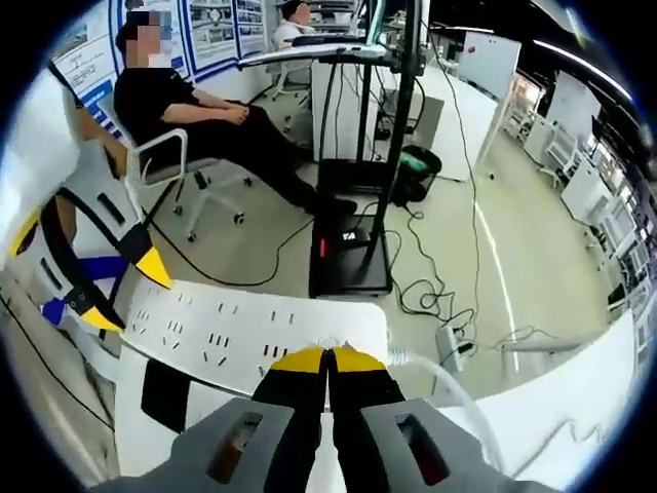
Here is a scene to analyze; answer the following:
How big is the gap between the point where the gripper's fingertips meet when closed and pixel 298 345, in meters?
0.031

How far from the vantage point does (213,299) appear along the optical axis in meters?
0.146

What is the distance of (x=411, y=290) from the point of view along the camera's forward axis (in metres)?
0.955

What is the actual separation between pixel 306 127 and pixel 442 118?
1.318 metres

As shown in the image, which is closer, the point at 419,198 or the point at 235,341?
the point at 235,341

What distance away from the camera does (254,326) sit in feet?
0.443

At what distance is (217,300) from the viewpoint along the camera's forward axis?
0.146 metres

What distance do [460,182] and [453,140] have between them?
1.322 ft

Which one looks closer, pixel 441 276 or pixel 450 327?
pixel 450 327

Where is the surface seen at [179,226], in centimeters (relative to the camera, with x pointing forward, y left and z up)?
(122.1, 101.8, 16.2)

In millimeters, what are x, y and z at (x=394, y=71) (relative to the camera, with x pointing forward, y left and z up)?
(357, -155, 415)

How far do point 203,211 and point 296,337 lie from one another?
1443mm

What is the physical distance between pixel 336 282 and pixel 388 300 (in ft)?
0.825

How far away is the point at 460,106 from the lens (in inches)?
37.59

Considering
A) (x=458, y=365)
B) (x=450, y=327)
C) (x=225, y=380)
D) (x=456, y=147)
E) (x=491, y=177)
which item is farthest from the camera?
(x=491, y=177)

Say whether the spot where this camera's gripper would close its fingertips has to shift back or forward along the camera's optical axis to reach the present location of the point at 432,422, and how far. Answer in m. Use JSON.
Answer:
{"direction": "back", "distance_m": 0.082}

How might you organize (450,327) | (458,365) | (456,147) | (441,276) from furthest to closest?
(456,147), (441,276), (450,327), (458,365)

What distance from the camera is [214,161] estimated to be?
81.2cm

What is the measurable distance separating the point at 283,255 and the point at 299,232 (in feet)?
0.526

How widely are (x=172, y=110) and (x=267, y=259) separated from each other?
2.794 feet

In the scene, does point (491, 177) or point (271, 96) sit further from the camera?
point (271, 96)

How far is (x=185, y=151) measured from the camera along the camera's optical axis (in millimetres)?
678

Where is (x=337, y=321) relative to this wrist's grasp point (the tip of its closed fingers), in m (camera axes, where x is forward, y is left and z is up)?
(0.011, 0.005, 0.007)

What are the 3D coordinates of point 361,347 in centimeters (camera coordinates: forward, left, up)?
(12.7, -2.2, -6.2)

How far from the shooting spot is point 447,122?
3.548ft

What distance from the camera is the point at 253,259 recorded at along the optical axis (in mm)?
1073

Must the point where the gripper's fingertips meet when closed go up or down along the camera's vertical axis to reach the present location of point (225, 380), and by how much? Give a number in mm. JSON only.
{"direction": "down", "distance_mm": 29}
